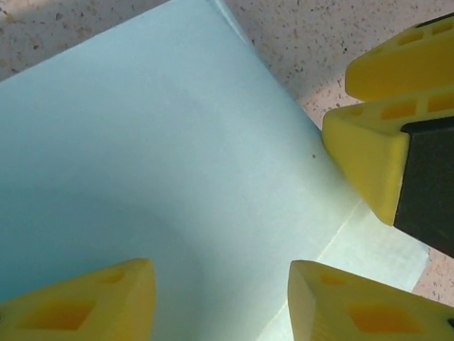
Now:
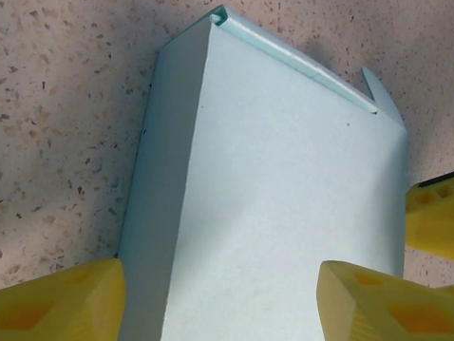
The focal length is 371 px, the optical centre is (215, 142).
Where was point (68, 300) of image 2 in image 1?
on the gripper
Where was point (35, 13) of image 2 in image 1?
out of view
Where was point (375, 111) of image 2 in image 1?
moved
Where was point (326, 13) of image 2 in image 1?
[311, 47]
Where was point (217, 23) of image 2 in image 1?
moved
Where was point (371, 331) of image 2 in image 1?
on the gripper
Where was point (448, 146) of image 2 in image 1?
out of view
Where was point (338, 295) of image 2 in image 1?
on the gripper
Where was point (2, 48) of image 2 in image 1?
out of view
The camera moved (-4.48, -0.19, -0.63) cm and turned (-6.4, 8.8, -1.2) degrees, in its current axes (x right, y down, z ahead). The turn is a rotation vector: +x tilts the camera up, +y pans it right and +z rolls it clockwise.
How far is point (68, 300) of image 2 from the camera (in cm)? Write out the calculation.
Same point in image 1: it moves with the camera, so can't triangulate
Estimated depth ~ 6.9 cm
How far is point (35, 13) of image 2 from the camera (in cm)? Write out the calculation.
Same point in image 1: out of view, so can't triangulate
Estimated depth ~ 12.5 cm
